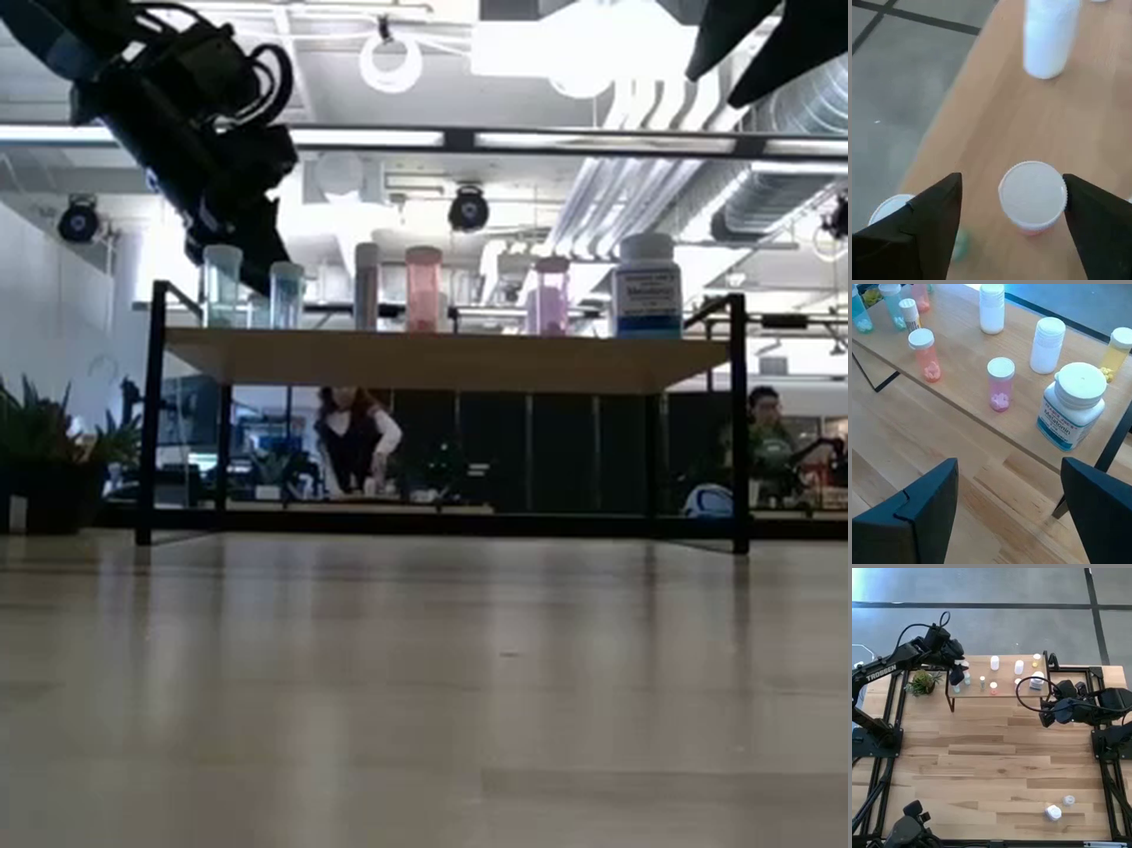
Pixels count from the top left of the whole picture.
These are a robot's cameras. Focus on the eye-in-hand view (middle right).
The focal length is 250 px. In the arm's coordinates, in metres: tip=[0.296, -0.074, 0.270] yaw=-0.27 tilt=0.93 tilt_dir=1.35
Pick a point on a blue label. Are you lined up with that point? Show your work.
Blue label: pixel (1063, 426)
Going straight down, the gripper lands at: (1010, 548)
Gap right in the image ≈ 0.050 m
Gap up in the image ≈ 0.080 m
Image right, in the arm's axes = (cos(yaw), sin(yaw)) = (cos(-0.27), sin(-0.27)) = (0.964, -0.267)
Image up, in the arm's axes = (-sin(yaw), cos(yaw)) = (0.267, 0.964)
Move = gap right × image right + gap up × image up = 0.050 × (0.964, -0.267) + 0.080 × (0.267, 0.964) = (0.070, 0.064) m
Goal = tip + move = (0.296, -0.074) + (0.070, 0.064) = (0.366, -0.010) m
Distance to move = √(0.070² + 0.064²) = 0.095 m
Lined up (within 0.02 m)? 0.095 ≥ 0.02, so no
